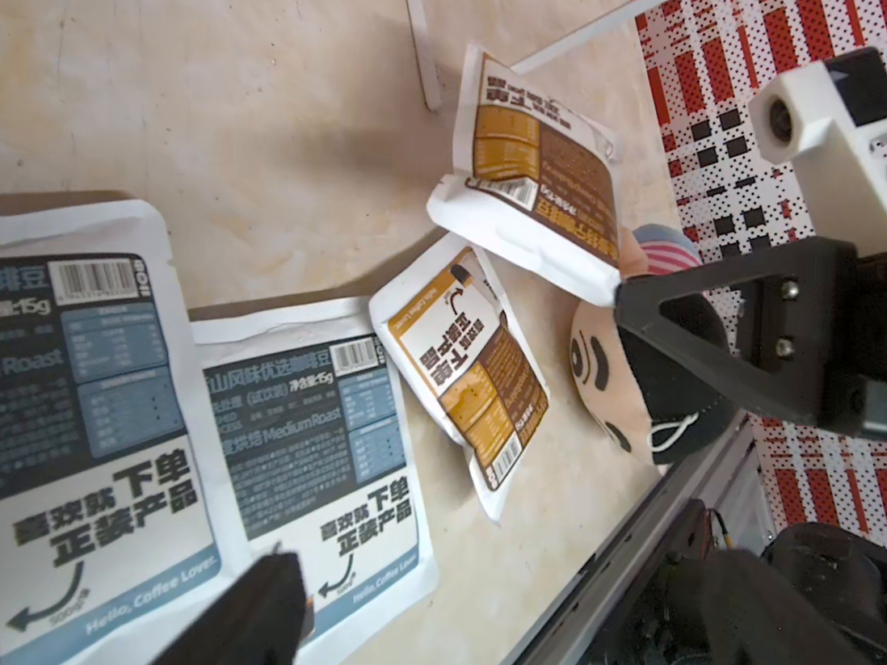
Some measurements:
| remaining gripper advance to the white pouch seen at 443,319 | 6.3 inches |
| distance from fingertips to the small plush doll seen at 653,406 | 9.3 inches |
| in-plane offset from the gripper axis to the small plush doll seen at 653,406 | 3.4 inches right; 4.7 inches down |
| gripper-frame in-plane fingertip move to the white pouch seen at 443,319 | 1.1 inches left; 1.9 inches down |
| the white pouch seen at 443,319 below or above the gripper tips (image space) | above |
